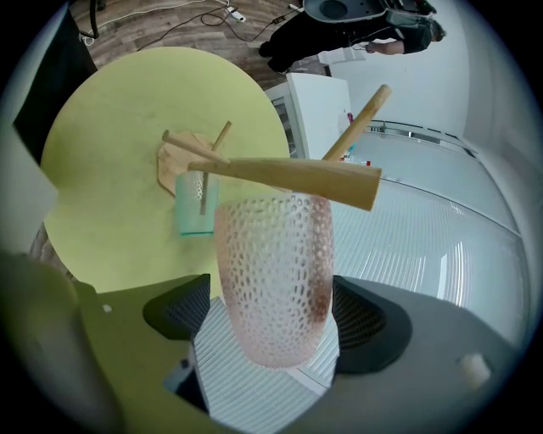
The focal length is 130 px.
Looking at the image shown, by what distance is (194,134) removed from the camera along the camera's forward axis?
0.25 metres

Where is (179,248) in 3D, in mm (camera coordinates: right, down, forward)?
(-262, 103, 323)

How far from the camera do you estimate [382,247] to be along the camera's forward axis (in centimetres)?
45.3

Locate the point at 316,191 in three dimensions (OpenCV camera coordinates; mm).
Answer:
(25, -12, 66)

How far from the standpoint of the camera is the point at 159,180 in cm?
23.4

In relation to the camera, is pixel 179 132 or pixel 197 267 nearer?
pixel 179 132

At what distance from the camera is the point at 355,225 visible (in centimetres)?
57.0

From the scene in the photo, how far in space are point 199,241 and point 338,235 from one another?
0.59m

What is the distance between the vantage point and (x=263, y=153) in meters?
0.41

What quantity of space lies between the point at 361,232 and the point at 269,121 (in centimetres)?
62.0

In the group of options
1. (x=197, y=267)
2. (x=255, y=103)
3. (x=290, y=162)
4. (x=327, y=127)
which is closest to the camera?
(x=290, y=162)

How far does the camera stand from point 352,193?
0.05 m

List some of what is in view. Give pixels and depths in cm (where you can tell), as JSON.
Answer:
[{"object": "pink dimpled cup", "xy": [273, 271]}, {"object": "green cup", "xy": [196, 203], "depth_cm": 18.0}, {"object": "wooden mug tree", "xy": [288, 175], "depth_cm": 7.4}]

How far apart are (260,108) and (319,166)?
411mm

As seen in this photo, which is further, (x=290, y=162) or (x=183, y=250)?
(x=183, y=250)

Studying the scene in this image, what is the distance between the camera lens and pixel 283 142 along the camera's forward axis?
45.5 cm

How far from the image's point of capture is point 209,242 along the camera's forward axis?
388 millimetres

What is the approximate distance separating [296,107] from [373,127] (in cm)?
169.5
